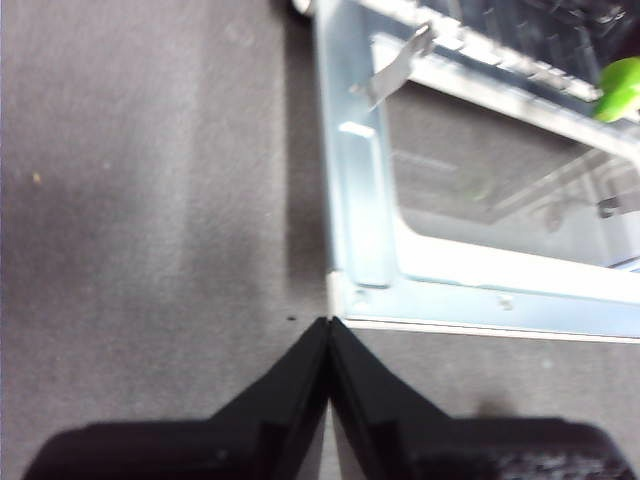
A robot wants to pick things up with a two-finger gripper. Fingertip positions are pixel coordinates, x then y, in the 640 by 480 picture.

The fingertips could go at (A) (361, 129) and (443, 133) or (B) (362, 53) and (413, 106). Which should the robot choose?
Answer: B

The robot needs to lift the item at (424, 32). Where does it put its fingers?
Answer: [[358, 56], [412, 107]]

